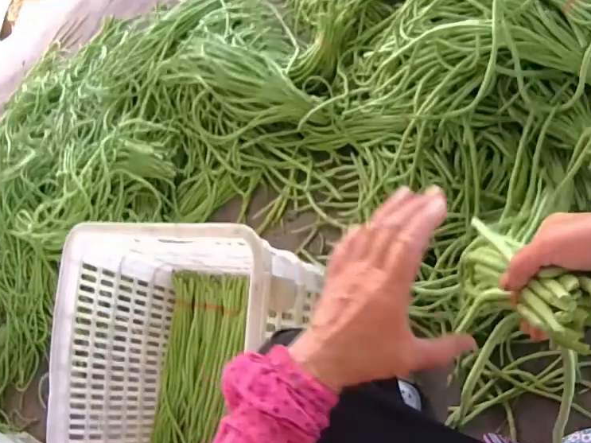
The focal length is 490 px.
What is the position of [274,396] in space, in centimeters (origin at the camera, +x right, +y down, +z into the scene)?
(-1.8, 11.9, 31.9)

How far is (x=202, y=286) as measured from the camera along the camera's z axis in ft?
3.162

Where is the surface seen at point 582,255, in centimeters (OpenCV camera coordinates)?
(17.7, 2.6, 26.8)

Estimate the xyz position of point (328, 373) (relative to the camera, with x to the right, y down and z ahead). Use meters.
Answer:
(0.021, 0.109, 0.337)

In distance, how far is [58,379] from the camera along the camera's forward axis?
29.08 inches

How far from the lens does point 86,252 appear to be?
31.32 inches

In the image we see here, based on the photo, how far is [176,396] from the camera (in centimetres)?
91.5

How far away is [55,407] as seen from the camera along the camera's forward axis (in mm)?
723

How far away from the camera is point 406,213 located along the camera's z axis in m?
0.339

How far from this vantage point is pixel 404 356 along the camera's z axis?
32.7cm

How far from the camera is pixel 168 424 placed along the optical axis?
0.897 meters

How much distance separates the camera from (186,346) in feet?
3.102
